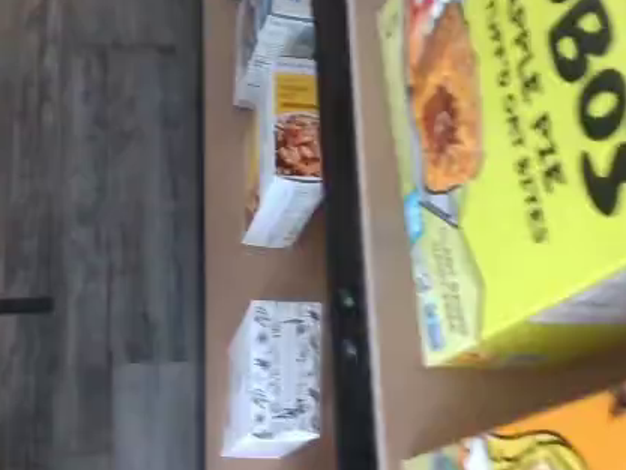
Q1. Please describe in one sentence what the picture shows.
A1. The picture shows a tilted view of shelves holding several cartons, including a large yellow one at the right and a white one with a dark pattern, beside a grey wood-look floor.

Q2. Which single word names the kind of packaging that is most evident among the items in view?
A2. Boxes

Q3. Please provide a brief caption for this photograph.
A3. Packaged food boxes on shelves

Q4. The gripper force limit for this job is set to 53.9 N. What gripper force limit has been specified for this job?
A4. 53.9 N

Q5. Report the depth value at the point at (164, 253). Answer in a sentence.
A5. That's 1.102 m.

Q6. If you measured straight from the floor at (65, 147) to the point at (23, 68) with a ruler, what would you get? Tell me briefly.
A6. Straight line: 0.126 m.

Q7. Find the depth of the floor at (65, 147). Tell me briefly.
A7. Close to 1.125 m.

